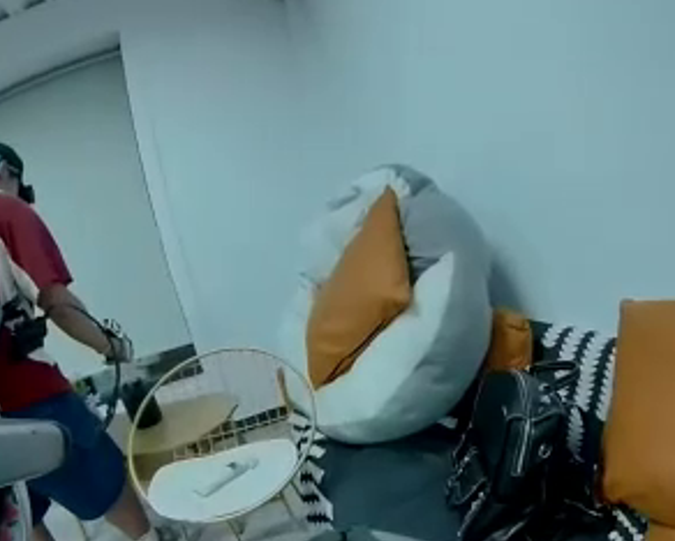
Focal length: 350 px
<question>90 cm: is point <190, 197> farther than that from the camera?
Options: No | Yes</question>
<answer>Yes</answer>
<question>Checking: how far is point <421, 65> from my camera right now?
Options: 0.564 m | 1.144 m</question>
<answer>1.144 m</answer>
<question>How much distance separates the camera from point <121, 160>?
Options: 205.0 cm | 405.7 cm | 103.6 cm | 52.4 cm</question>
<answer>205.0 cm</answer>
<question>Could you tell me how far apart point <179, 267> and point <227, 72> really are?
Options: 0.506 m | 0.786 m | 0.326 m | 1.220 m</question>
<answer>1.220 m</answer>
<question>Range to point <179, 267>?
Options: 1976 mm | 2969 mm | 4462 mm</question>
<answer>1976 mm</answer>
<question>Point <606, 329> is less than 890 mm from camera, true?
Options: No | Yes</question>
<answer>Yes</answer>
